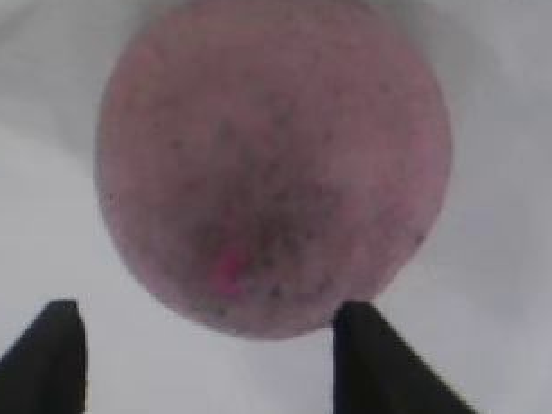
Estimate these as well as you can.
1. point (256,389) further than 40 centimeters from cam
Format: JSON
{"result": false}
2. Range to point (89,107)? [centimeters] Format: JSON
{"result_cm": 18.9}
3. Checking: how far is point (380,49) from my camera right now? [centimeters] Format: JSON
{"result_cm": 15.6}
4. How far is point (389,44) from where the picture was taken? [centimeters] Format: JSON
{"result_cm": 16.3}
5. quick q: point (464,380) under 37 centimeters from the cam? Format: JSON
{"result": true}
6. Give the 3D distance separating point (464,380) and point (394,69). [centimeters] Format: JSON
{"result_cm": 9.0}
